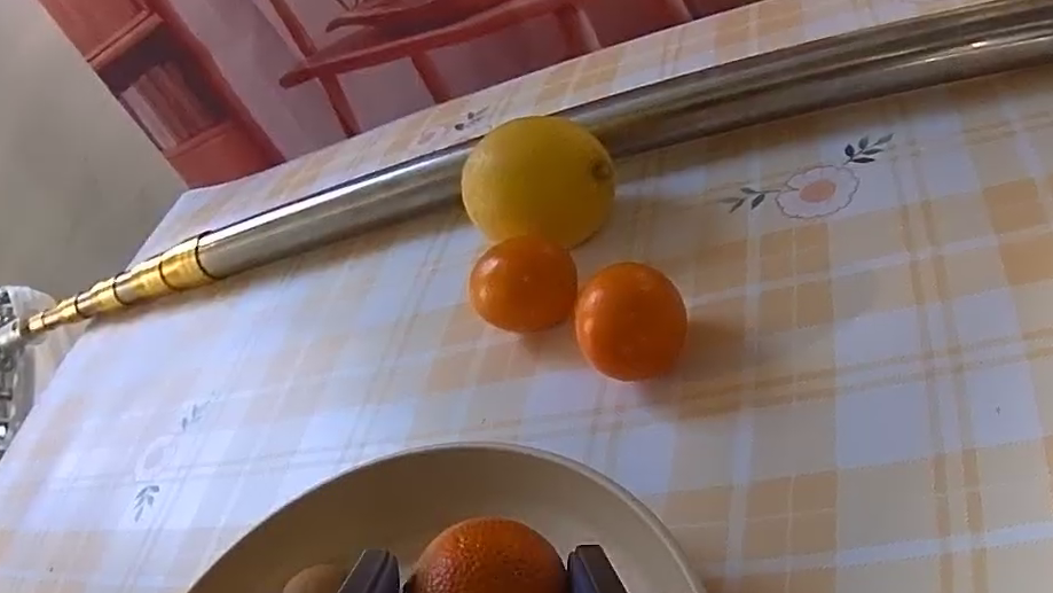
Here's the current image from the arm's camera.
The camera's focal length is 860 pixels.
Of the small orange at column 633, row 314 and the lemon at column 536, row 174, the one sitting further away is the lemon.
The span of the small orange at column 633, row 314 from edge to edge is 35 millimetres.
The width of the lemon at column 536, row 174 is 59 millimetres.
